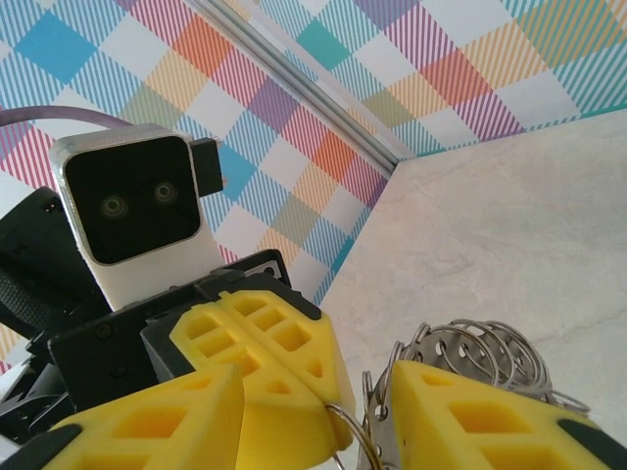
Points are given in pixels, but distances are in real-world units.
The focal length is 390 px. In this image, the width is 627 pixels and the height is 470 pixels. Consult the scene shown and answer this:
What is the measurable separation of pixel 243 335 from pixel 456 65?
0.599m

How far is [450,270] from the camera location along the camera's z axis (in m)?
0.555

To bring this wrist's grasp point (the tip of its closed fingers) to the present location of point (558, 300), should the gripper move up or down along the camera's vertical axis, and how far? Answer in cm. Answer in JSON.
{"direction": "down", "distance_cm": 3.3}

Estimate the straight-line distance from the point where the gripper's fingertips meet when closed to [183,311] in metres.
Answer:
0.066

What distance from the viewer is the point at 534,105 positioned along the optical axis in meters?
0.569

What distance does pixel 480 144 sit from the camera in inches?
26.39

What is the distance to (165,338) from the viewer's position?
0.401 feet

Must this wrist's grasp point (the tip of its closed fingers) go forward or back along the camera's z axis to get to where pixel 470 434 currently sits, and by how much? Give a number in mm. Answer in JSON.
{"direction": "back", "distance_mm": 32}

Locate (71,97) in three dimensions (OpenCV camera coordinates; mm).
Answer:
(-409, -239, 655)

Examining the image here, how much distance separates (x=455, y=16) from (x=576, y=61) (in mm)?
163

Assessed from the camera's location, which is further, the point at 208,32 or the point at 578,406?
the point at 208,32

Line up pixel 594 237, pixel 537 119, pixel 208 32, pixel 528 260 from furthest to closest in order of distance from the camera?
pixel 208 32 → pixel 537 119 → pixel 528 260 → pixel 594 237

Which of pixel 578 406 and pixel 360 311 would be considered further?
pixel 360 311

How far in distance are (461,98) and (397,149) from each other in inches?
9.69

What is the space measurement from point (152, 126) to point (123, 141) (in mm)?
22

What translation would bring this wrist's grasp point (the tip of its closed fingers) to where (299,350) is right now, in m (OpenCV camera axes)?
(-0.004, -0.001, 0.021)

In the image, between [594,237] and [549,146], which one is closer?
[594,237]

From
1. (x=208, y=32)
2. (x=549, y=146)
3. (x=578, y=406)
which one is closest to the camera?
(x=578, y=406)

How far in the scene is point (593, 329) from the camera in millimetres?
363

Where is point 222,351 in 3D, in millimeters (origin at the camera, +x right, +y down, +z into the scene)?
(-26, 35, 116)

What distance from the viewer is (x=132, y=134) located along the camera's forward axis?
14.0 centimetres

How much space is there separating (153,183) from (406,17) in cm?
54.7

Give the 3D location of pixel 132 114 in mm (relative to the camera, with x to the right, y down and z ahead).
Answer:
(-321, -223, 697)

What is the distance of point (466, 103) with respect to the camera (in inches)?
25.16

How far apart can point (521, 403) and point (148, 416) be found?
0.069m

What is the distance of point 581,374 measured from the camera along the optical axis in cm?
34.9

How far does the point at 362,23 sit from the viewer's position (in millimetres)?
607
